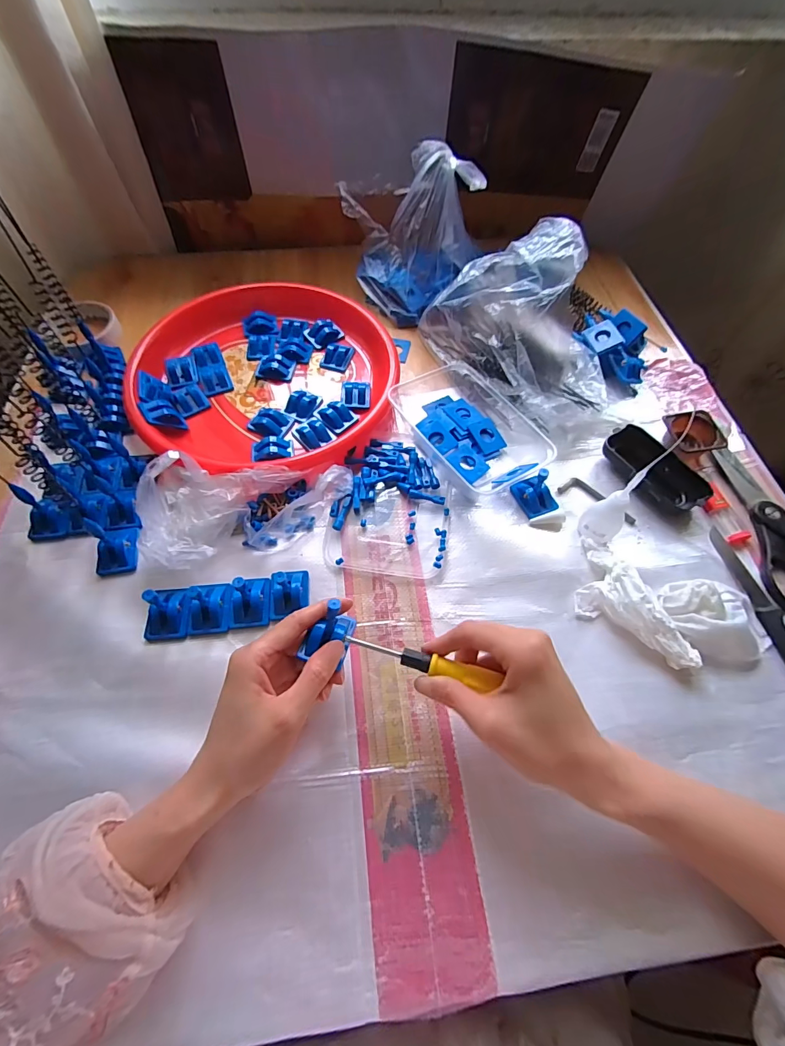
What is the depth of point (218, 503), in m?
0.359
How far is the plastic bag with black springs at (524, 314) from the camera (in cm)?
46.8
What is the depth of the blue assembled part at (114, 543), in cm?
37.5
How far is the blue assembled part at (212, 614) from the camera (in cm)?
35.8
